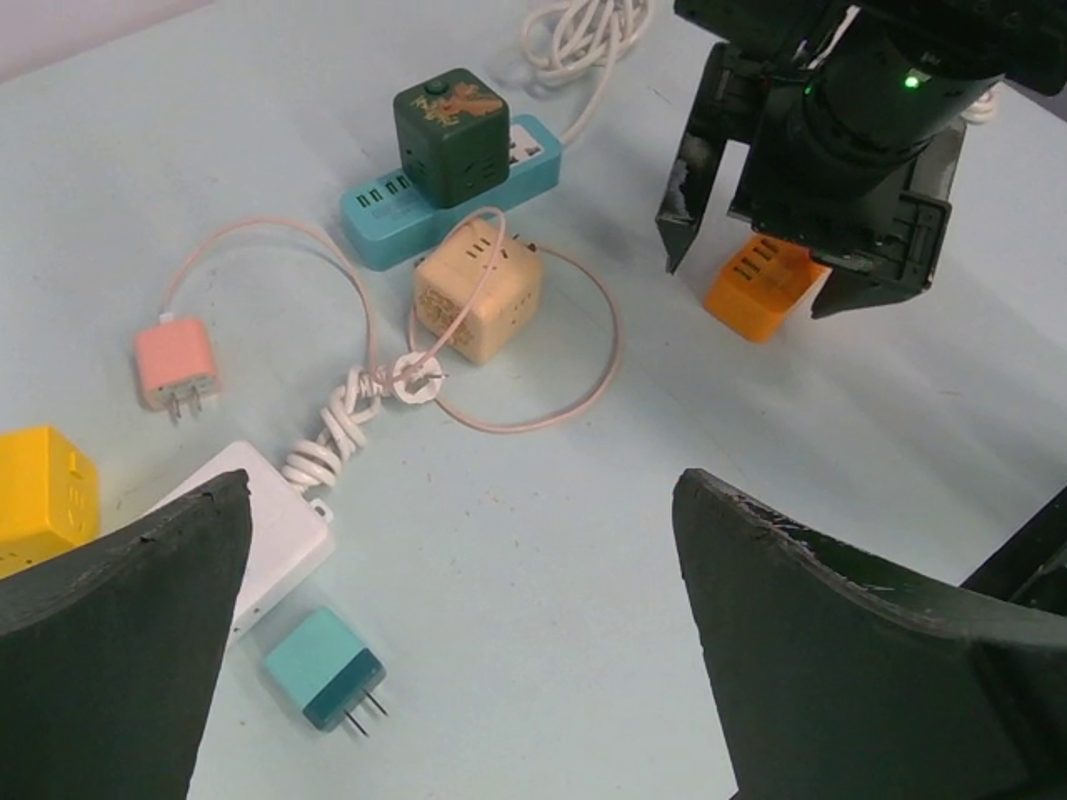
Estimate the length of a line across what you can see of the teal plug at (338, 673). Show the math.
True size ≈ 4.0 cm
Edges: (302, 711), (365, 647)
Size in pixels = √((365 − 302)² + (711 − 647)²) = 90 px
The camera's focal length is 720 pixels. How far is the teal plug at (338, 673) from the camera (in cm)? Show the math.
Depth = focal length × true size ÷ size in pixels = 720 × 4.0 ÷ 90 = 32.0 cm
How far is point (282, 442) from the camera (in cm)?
42.4
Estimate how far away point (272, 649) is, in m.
0.368
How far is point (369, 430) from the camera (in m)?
0.429
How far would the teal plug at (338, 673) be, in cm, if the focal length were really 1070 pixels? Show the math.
Depth = focal length × true size ÷ size in pixels = 1070 × 4.0 ÷ 90 = 47.6 cm
